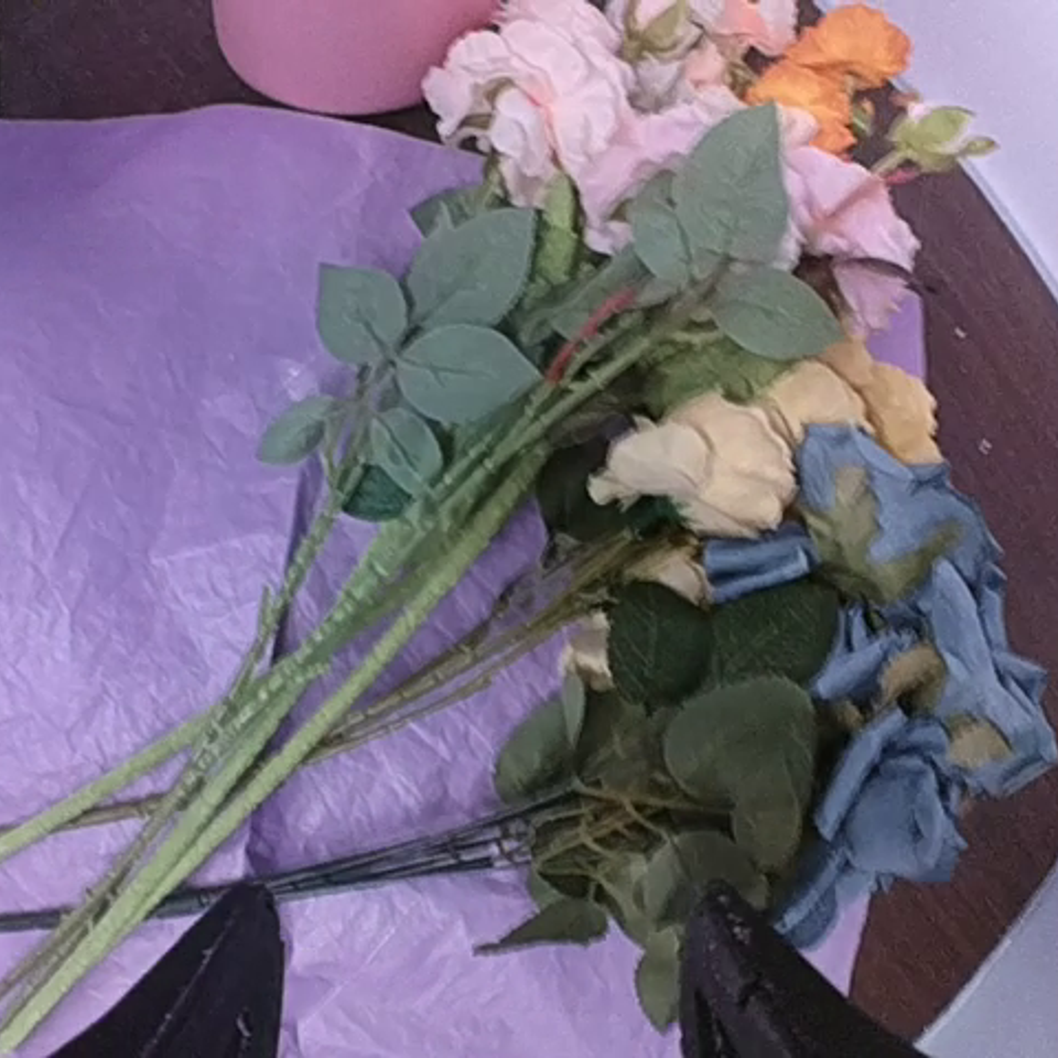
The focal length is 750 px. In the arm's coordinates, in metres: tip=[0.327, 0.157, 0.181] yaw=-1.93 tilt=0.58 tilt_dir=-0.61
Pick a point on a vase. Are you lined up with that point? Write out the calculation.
Vase: pixel (331, 56)
Going straight down, the gripper lands at: (403, 746)
Offset right in the picture ≈ -0.033 m
Offset up in the picture ≈ 0.249 m
Picture right, in the arm's axes = (cos(yaw), sin(yaw)) = (cos(-1.93), sin(-1.93)) = (-0.352, -0.936)
Picture up, in the arm's axes = (-sin(yaw), cos(yaw)) = (0.936, -0.352)
Move = offset right * picture right + offset up * picture up = -0.033 * (-0.352, -0.936) + 0.249 * (0.936, -0.352) = (0.245, -0.057) m
Goal = tip + move = (0.327, 0.157) + (0.245, -0.057) = (0.572, 0.100) m
Length of the move = sqrt(0.245^2 + (-0.057)^2) = 0.252 m
Lined up (within 0.02 m)? 0.252 >= 0.02, so no
